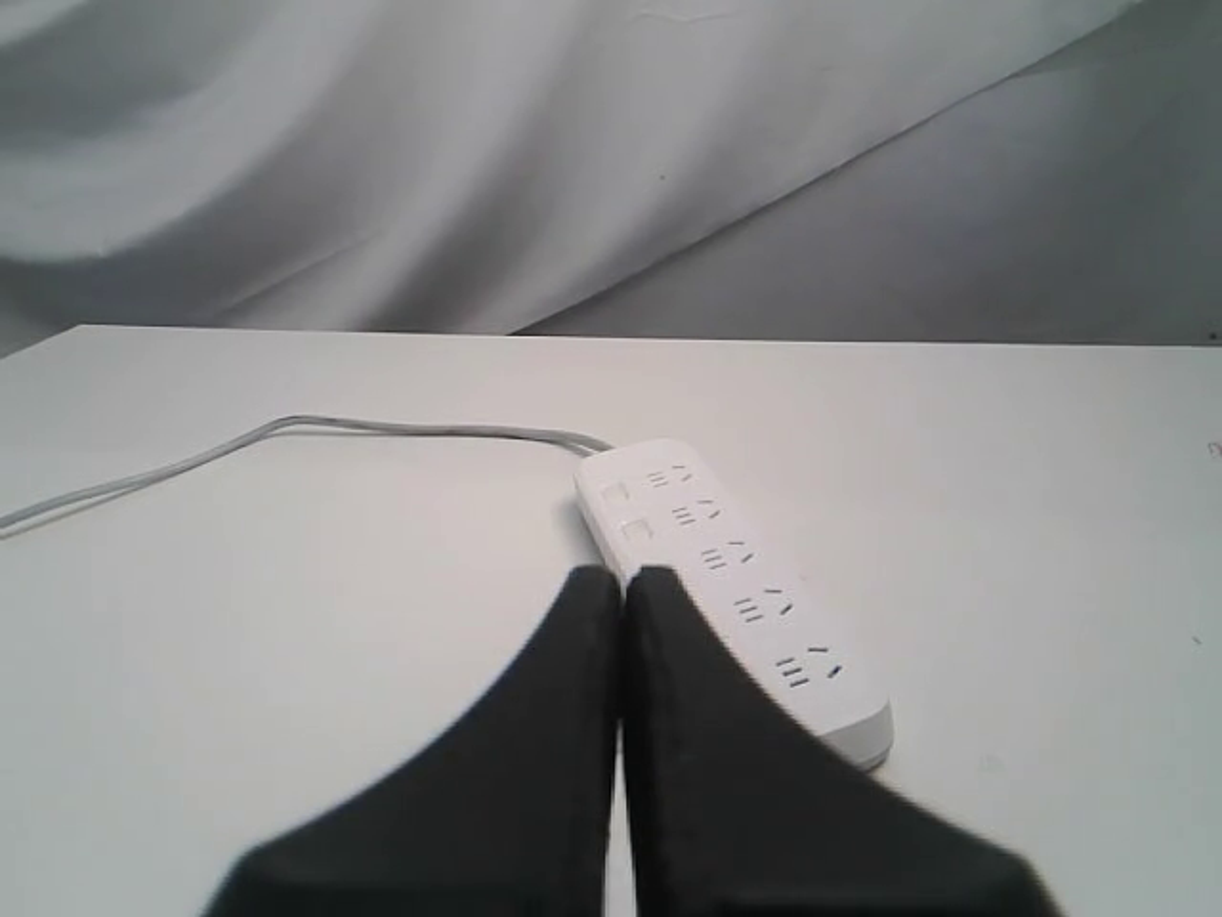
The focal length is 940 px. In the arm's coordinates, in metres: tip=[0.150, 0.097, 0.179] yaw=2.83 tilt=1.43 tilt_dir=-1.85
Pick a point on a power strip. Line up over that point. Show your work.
Power strip: pixel (655, 507)
Going straight down, the gripper lands: below the picture
Gap right in the picture ≈ -0.005 m
Gap up in the picture ≈ 0.313 m
Picture right, in the arm's axes = (cos(yaw), sin(yaw)) = (cos(2.83), sin(2.83)) = (-0.952, 0.307)
Picture up, in the arm's axes = (-sin(yaw), cos(yaw)) = (-0.307, -0.952)
Move = gap right × picture right + gap up × picture up = -0.005 × (-0.952, 0.307) + 0.313 × (-0.307, -0.952) = (-0.091, -0.300) m
Goal = tip + move = (0.150, 0.097) + (-0.091, -0.300) = (0.059, -0.203) m
Distance to move = √((-0.091)² + (-0.300)²) = 0.313 m
Lined up to begin with (within 0.02 m)? 0.313 ≥ 0.02, so no
